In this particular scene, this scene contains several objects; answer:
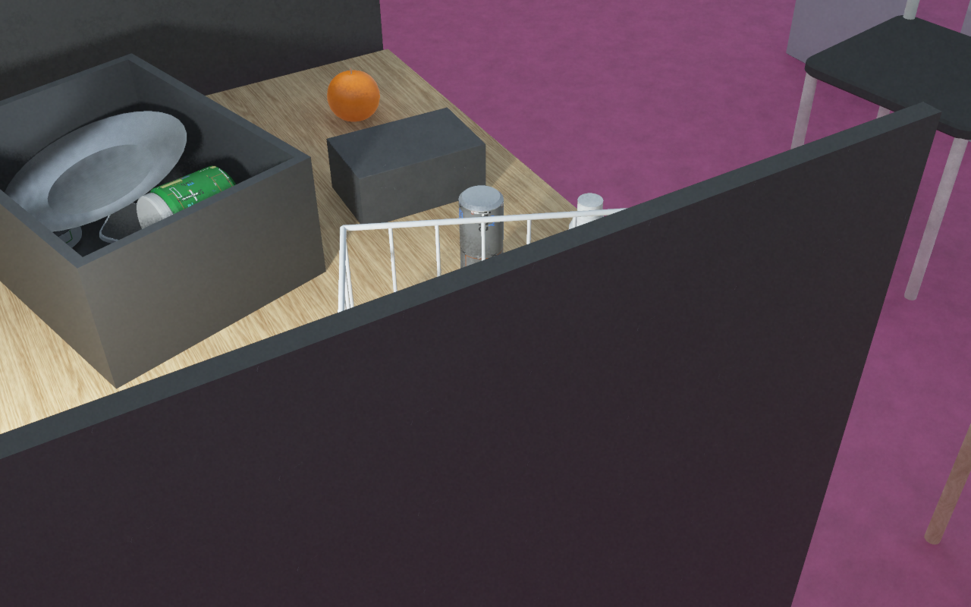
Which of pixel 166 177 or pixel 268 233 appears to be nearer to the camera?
pixel 268 233

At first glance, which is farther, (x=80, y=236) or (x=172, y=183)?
(x=80, y=236)

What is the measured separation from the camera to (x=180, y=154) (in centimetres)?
127.1

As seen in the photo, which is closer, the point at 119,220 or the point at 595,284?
the point at 595,284

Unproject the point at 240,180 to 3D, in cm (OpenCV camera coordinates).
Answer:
(-32.0, -16.0, 134.4)

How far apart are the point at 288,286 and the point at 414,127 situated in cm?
31.2

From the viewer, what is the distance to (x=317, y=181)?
1486 millimetres

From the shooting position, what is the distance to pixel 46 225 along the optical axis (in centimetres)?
123.5

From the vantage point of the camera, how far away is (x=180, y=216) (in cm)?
111.9

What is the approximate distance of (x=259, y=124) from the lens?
161.5 cm

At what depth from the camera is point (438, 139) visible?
141.7 cm

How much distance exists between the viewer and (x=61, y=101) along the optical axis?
1.373 meters

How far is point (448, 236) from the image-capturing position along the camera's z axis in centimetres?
137.8

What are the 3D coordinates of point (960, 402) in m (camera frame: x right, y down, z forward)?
(0.997, 0.208, 2.161)

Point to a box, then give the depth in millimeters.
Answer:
[406, 165], 1366 millimeters

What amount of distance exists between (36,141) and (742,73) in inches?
97.46

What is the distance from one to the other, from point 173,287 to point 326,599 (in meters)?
0.487

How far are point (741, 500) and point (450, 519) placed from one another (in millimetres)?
387
